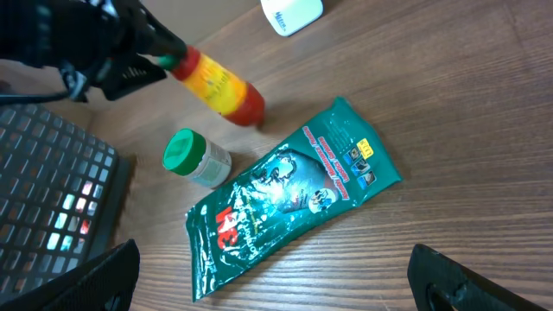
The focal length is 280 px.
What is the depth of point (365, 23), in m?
0.403
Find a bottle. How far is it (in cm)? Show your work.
Position in the image: (231, 96)
Edges: (203, 100), (225, 69)
Size in pixels = √((225 - 203)² + (100 - 69)²) = 38 px
Physical size ≈ 4.9 cm
Distance from the camera = focal length × physical size / size in pixels = 280 × 4.9 / 38 = 36.1 cm
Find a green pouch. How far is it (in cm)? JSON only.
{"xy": [327, 169], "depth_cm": 32.0}
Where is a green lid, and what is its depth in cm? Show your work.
Position in the image: (185, 149)
Edges: (174, 172), (194, 132)
Size in pixels = √((194 - 174)² + (172 - 132)²) = 45 px
Physical size ≈ 6.0 cm
Distance from the camera = focal length × physical size / size in pixels = 280 × 6.0 / 45 = 37.3 cm
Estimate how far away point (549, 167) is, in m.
0.220
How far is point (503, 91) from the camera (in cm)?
26.2
